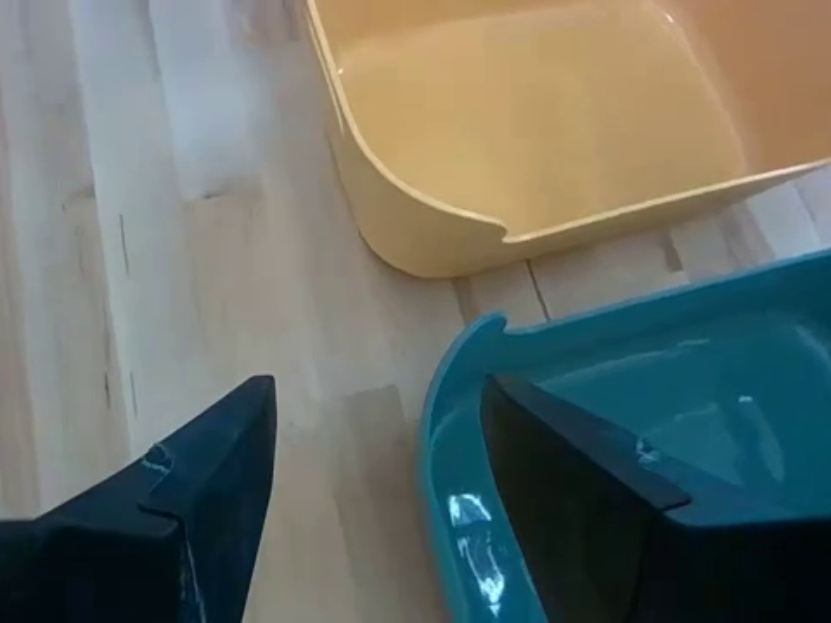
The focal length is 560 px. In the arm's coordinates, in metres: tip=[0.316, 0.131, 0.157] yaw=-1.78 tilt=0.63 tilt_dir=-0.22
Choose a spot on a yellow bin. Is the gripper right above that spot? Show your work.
Yellow bin: pixel (553, 122)
Going straight down, the gripper lands at: (357, 438)
Offset right in the picture ≈ 0.116 m
Offset up in the picture ≈ 0.180 m
Picture right, in the arm's axes = (cos(yaw), sin(yaw)) = (cos(-1.78), sin(-1.78)) = (-0.208, -0.978)
Picture up, in the arm's axes = (-sin(yaw), cos(yaw)) = (0.978, -0.208)
Move = offset right * picture right + offset up * picture up = 0.116 * (-0.208, -0.978) + 0.180 * (0.978, -0.208) = (0.152, -0.151) m
New position = tip + move = (0.316, 0.131) + (0.152, -0.151) = (0.468, -0.020) m
Distance to move = sqrt(0.152^2 + (-0.151)^2) = 0.214 m
Lined up (within 0.02 m)? 0.214 >= 0.02, so no
